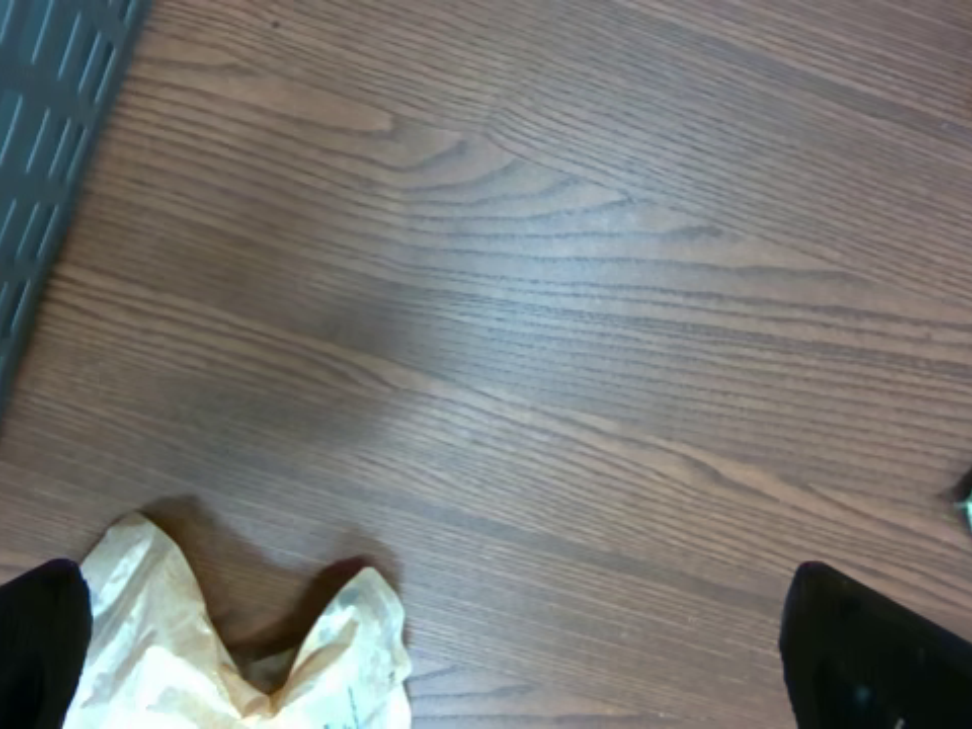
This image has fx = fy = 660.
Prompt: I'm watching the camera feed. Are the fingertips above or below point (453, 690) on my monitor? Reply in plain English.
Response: In the image, the fingertips are above point (453, 690).

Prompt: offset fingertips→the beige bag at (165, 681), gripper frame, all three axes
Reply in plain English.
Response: Looks like 12.5 centimetres left, 19.9 centimetres down and 14.2 centimetres forward.

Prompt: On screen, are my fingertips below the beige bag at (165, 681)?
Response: No.

